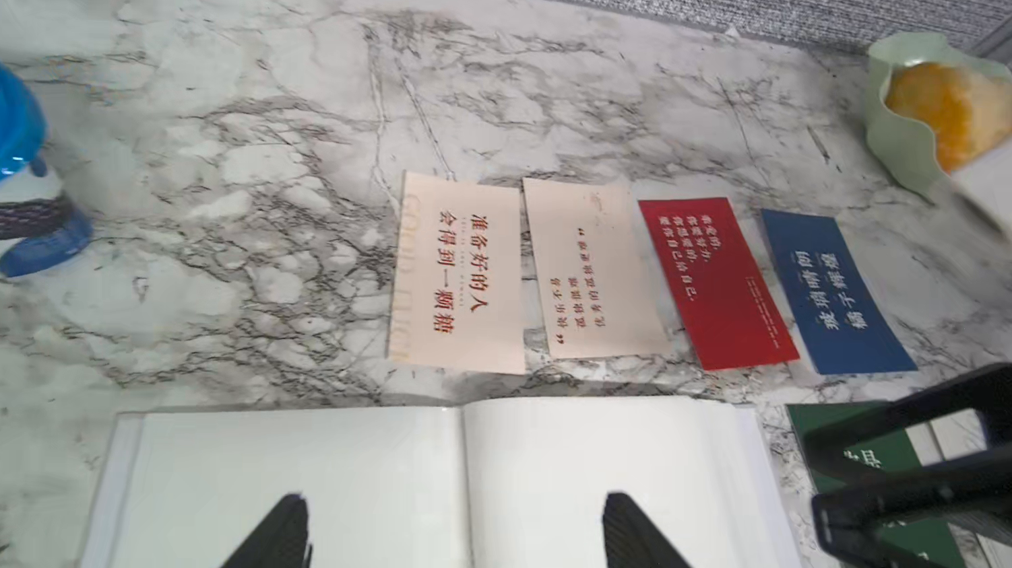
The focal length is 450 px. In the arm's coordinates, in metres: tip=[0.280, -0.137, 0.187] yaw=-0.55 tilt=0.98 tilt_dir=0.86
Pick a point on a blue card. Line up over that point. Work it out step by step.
Blue card: at (853, 344)
Where the gripper would land: (378, 516)
Gap right in the picture: about 0.368 m
Gap up in the picture: about 0.112 m
Picture right, in the arm's axes = (cos(yaw), sin(yaw)) = (cos(-0.55), sin(-0.55)) = (0.853, -0.523)
Picture up, in the arm's axes = (-sin(yaw), cos(yaw)) = (0.523, 0.853)
Move = gap right * picture right + gap up * picture up = 0.368 * (0.853, -0.523) + 0.112 * (0.523, 0.853) = (0.372, -0.097) m
Goal = tip + move = (0.280, -0.137) + (0.372, -0.097) = (0.652, -0.234) m
Length of the move = sqrt(0.372^2 + (-0.097)^2) = 0.384 m
Lined up already (within 0.02 m)? 0.384 >= 0.02, so no
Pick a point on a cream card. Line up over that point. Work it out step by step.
Cream card: at (457, 282)
Where the gripper would land: (378, 516)
Gap right in the picture: about 0.047 m
Gap up in the picture: about 0.134 m
Picture right, in the arm's axes = (cos(yaw), sin(yaw)) = (cos(-0.55), sin(-0.55)) = (0.853, -0.523)
Picture up, in the arm's axes = (-sin(yaw), cos(yaw)) = (0.523, 0.853)
Move = gap right * picture right + gap up * picture up = 0.047 * (0.853, -0.523) + 0.134 * (0.523, 0.853) = (0.110, 0.090) m
Goal = tip + move = (0.280, -0.137) + (0.110, 0.090) = (0.390, -0.047) m
Length of the move = sqrt(0.110^2 + 0.090^2) = 0.142 m
Lined up already (within 0.02 m)? 0.142 >= 0.02, so no
